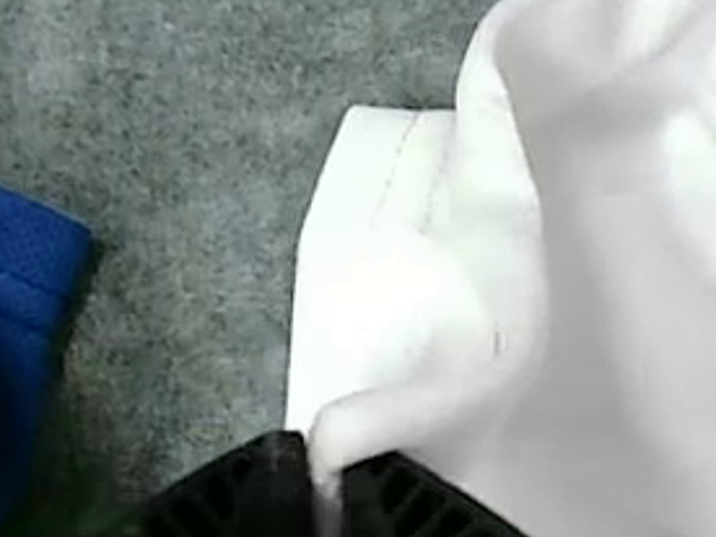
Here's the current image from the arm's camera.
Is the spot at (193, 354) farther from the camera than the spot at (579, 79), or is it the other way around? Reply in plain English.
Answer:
The spot at (193, 354) is the farther one.
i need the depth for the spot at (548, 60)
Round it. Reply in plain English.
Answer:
18 centimetres from the camera.
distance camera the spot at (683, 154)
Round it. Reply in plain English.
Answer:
The spot at (683, 154) sits about 18 centimetres away.
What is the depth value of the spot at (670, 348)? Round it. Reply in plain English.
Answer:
Estimated at 18 centimetres.
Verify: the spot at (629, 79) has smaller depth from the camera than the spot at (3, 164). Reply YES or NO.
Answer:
YES
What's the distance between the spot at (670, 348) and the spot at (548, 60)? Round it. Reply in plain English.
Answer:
Around 5 centimetres, point to point.
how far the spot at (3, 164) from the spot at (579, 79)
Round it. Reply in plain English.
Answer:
They're about 12 centimetres apart.
